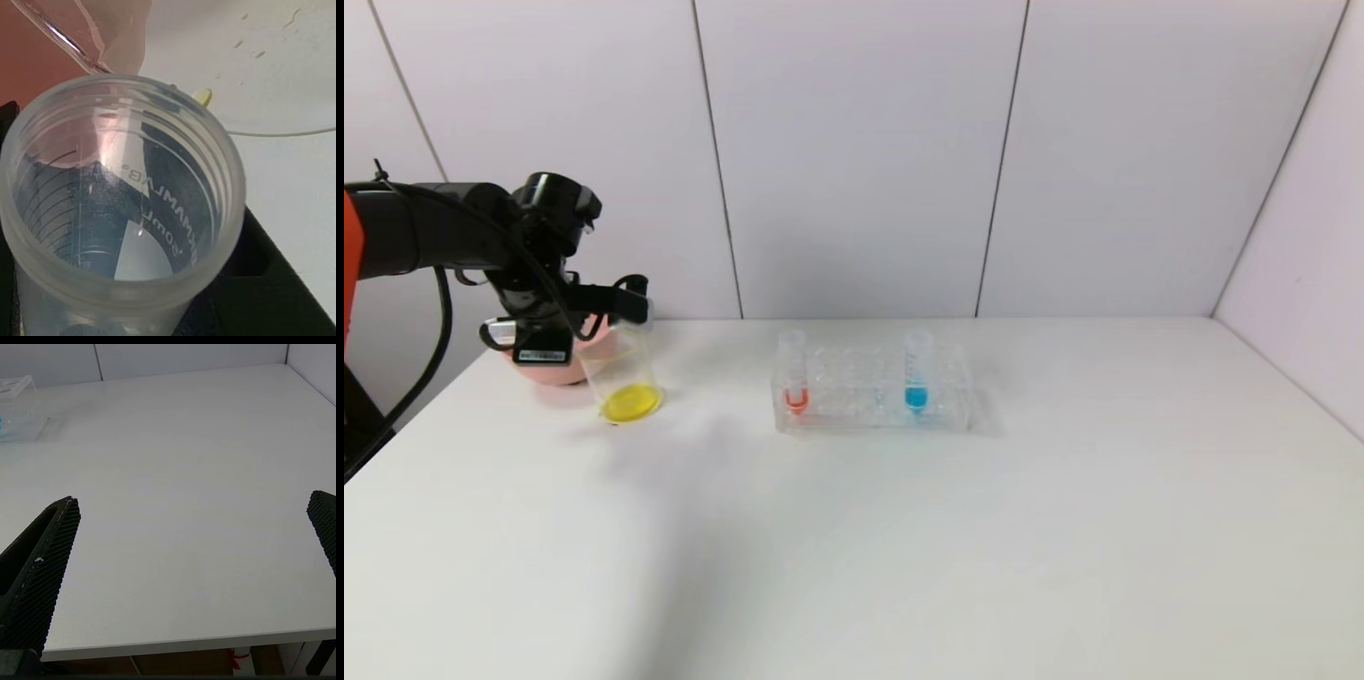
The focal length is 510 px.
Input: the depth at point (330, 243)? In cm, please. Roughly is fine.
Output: 31cm.
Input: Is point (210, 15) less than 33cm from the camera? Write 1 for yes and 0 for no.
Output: 1
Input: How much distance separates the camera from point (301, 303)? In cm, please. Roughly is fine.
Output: 8cm.
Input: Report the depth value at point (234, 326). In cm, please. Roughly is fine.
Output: 8cm.
